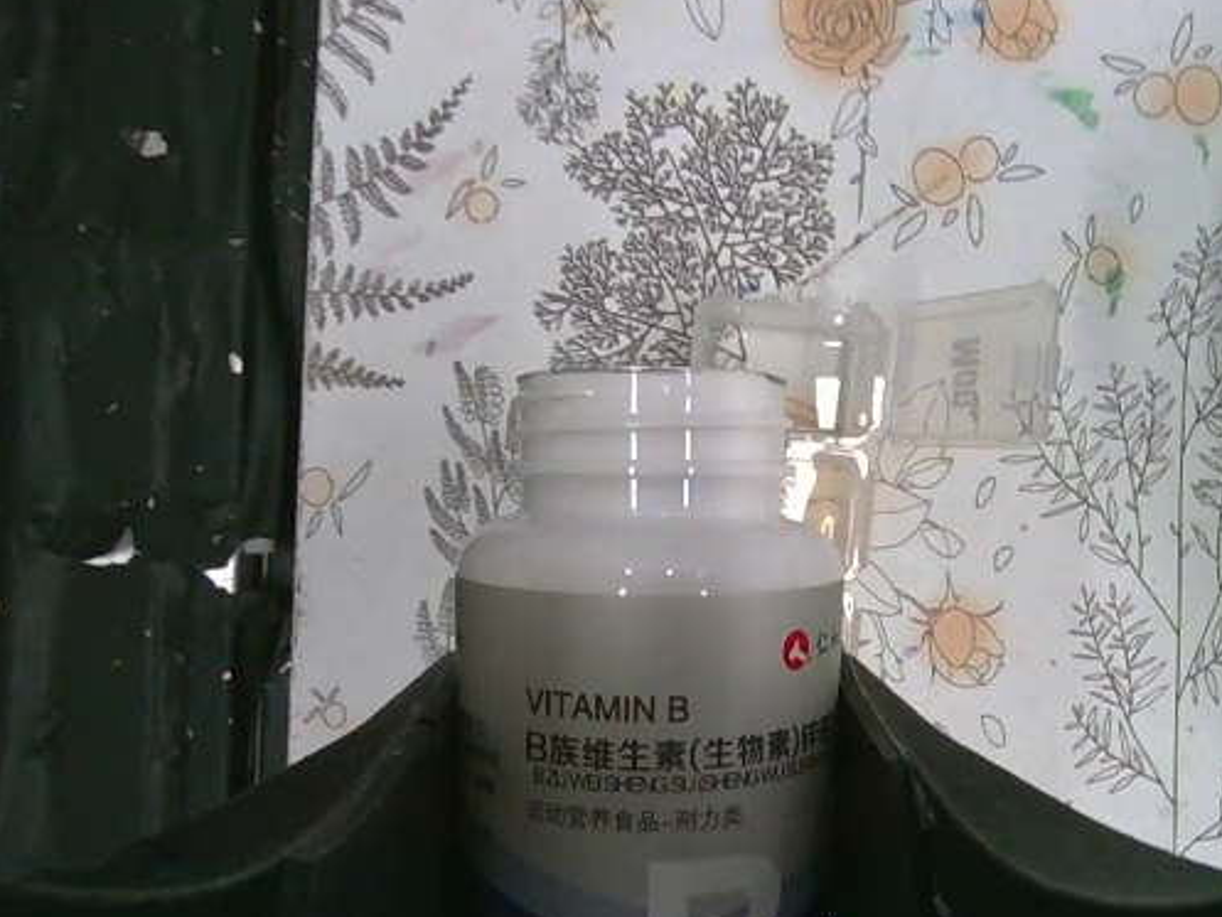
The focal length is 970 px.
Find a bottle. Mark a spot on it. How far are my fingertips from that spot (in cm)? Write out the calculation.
Where the fingertips would meet: at (653, 673), depth: about 14.9 cm
Bottle: at (647, 623), depth: about 10.3 cm
Ahead = object depth - fingertip depth = 10.3 - 14.9 = -4.6 cm
Right of the fingertips: about 0.0 cm
Down from the fingertips: about -1.1 cm
Distance = sqrt(ahead^2 + right^2 + down^2) = sqrt((-4.6)^2 + 0.0^2 + (-1.1)^2) = 4.7 cm
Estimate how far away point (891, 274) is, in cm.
21.5
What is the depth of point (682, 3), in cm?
21.2
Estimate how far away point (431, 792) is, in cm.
10.9
